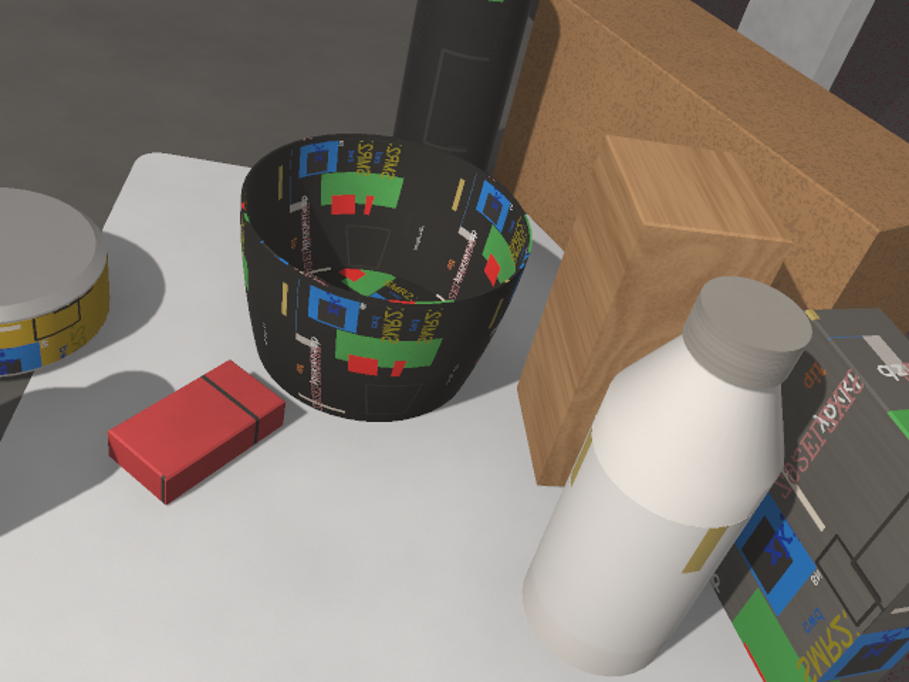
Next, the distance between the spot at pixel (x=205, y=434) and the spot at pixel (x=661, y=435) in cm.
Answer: Approx. 16.8 cm
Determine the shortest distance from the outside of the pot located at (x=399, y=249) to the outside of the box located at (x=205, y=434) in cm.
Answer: Approx. 1.1 cm
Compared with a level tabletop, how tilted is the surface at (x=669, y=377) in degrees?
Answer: Approx. 64 deg
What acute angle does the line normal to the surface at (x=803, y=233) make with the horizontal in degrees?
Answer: Approx. 0 deg
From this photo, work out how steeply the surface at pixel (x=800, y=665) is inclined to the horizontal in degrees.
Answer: Approx. 90 deg
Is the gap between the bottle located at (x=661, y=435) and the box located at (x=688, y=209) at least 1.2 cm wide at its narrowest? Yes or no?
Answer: Yes
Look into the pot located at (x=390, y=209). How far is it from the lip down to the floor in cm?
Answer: Approx. 6.7 cm
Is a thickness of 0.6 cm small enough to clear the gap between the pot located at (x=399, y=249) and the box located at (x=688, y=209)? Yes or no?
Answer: Yes
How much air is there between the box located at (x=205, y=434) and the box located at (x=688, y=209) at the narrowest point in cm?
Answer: Approx. 10.0 cm
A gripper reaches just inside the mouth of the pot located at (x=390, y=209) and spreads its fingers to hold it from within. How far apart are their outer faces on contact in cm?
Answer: Approx. 11.3 cm
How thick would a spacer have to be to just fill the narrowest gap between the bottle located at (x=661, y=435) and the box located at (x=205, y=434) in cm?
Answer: Approx. 11.0 cm
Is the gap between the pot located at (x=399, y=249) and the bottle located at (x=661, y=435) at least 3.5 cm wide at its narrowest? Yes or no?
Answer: Yes
